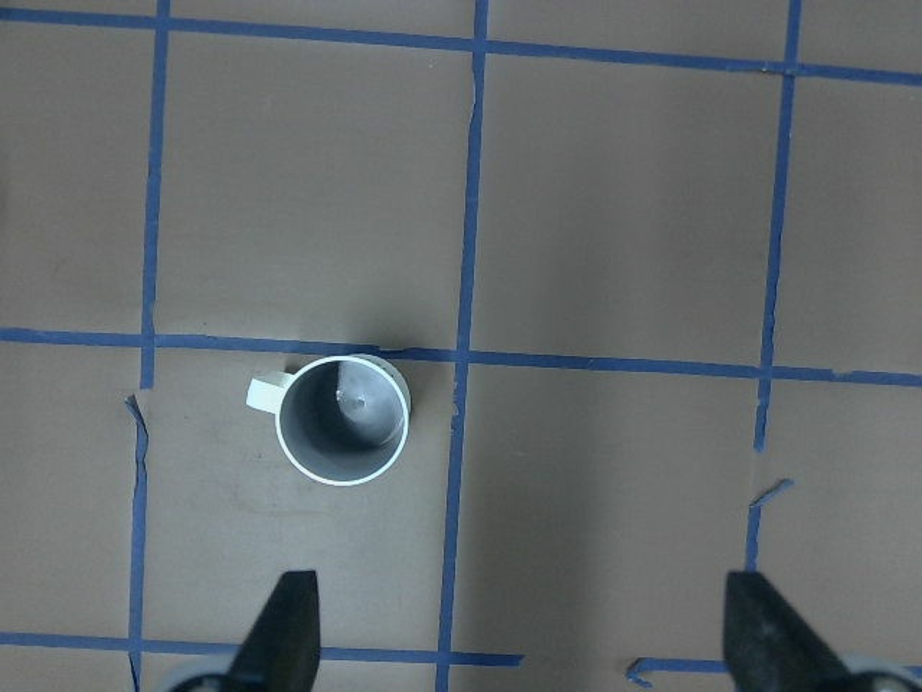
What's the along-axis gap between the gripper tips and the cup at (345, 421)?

About 35.5 cm along the axis.

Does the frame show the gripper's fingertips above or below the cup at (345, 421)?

In the frame, the gripper's fingertips are below the cup at (345, 421).

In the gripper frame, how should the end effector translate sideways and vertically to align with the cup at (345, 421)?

Move the gripper 10.8 cm left and 4.0 cm down.

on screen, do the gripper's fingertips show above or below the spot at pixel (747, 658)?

The gripper's fingertips appear above the spot at pixel (747, 658) in the image.

